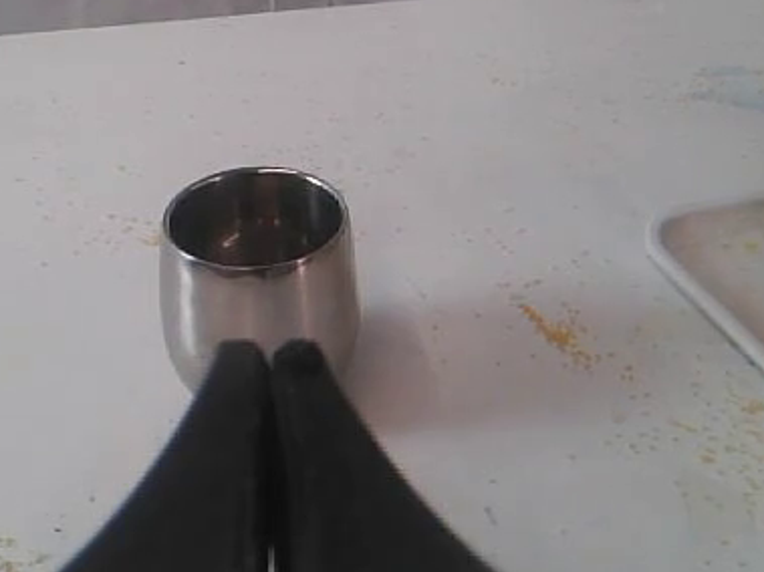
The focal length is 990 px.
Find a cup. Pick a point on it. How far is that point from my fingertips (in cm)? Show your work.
Where the fingertips would meet: pixel (268, 413), depth ≈ 12.0 cm
Cup: pixel (220, 295), depth ≈ 33.1 cm
Ahead = object depth - fingertip depth = 33.1 - 12.0 = 21.1 cm
Right of the fingertips ≈ -1.3 cm
Down from the fingertips ≈ 1.7 cm
Distance = √(ahead² + right² + down²) = √(21.1² + (-1.3)² + 1.7²) = 21.2 cm
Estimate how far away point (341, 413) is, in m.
0.097
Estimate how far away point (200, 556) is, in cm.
7.3
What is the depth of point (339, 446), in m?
0.090
